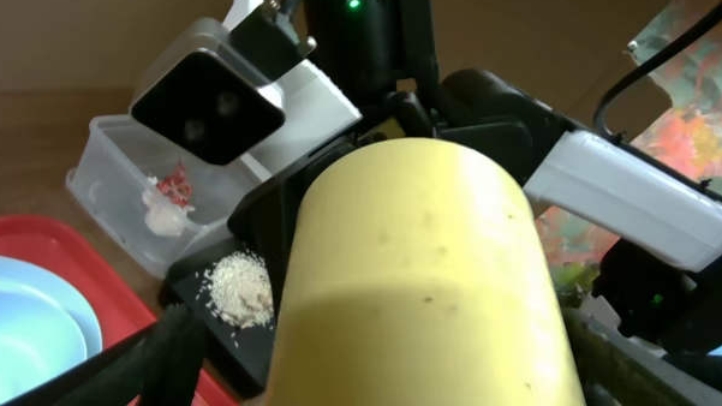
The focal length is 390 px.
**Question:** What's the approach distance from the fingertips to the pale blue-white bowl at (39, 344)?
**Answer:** Approx. 16.9 cm.

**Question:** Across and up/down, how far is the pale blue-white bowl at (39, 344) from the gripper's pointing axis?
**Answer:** Left 29.2 cm / down 19.3 cm.

